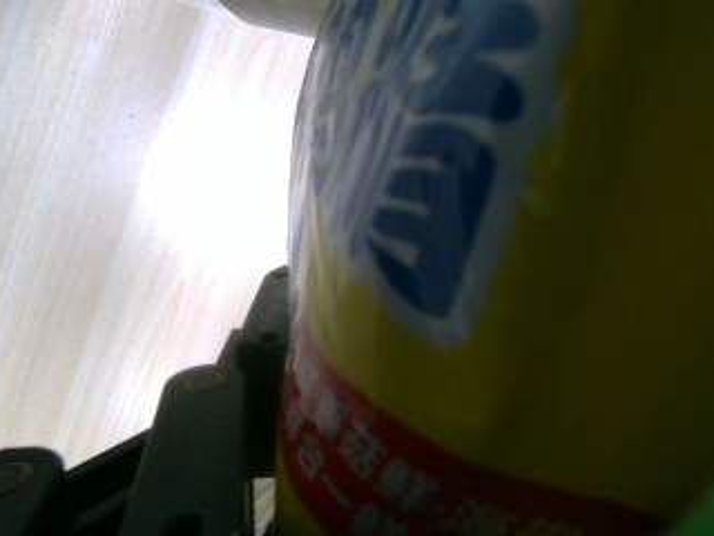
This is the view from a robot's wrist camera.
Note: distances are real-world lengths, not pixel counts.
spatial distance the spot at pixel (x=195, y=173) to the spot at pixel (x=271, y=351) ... 19.3 cm
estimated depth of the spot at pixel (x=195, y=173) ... 25.6 cm
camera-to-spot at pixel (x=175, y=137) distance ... 23.0 cm
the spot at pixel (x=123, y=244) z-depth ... 21.8 cm
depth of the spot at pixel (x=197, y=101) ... 23.8 cm
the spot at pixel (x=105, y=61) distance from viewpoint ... 17.8 cm
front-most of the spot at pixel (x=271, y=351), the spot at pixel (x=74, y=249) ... The spot at pixel (x=271, y=351)
